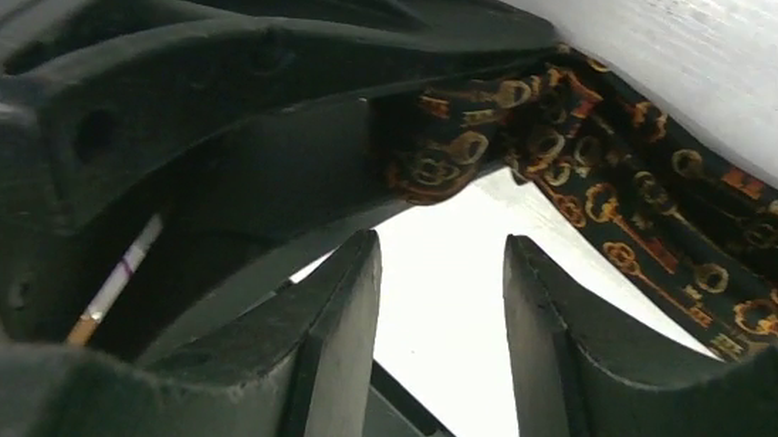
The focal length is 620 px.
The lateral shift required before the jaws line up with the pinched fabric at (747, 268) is seven centimetres to the right.
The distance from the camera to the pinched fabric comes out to fifteen centimetres.
